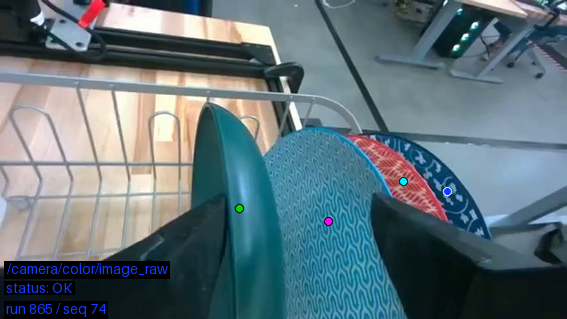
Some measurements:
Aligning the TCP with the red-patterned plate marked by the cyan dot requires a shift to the right.
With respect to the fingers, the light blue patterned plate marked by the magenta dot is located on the right.
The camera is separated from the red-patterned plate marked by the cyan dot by 18 cm.
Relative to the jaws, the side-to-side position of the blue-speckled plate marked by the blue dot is 9 cm to the right.
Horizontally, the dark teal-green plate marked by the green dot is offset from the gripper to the left.
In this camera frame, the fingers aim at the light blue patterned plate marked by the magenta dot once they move down.
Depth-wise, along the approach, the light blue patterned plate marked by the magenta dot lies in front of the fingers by 8 cm.
